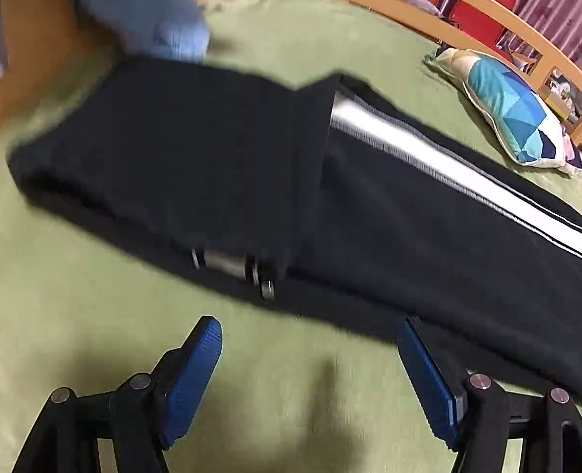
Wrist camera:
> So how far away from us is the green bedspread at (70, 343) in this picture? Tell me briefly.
Looks like 13.1 centimeters.
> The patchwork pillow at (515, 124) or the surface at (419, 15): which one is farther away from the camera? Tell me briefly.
The surface at (419, 15) is farther.
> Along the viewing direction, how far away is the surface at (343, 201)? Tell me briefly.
About 23.0 centimeters from the camera.
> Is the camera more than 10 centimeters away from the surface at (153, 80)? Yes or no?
Yes.
